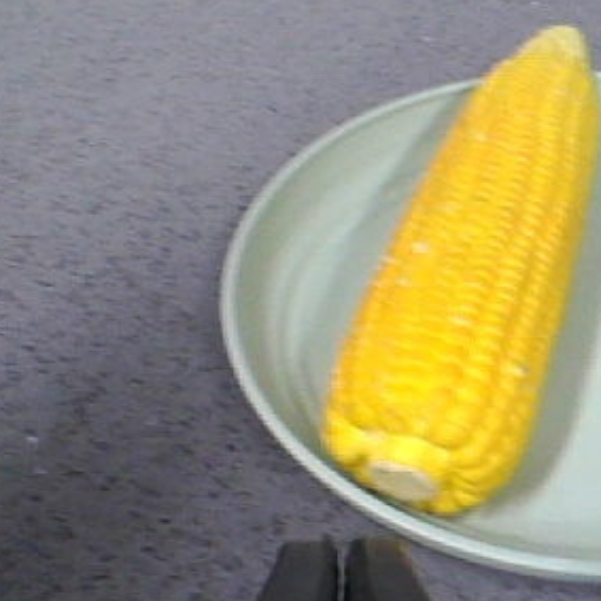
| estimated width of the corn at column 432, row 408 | 1.9 inches |
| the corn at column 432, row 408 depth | 9.6 inches |
